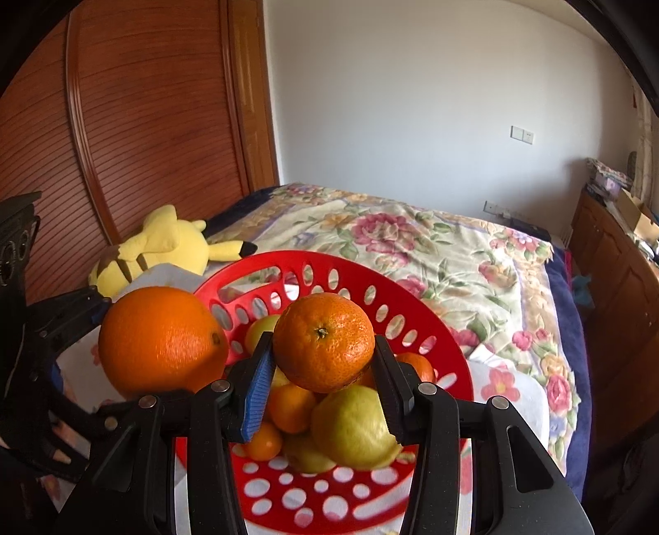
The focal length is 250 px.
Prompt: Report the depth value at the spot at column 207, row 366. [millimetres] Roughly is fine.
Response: 113 mm

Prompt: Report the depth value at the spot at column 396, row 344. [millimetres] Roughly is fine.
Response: 224 mm

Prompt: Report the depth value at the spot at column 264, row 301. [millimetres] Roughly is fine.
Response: 256 mm

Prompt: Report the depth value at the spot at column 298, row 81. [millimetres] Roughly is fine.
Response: 1563 mm

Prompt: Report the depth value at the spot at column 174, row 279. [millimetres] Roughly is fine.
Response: 384 mm

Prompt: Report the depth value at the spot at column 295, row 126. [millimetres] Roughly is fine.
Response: 1841 mm

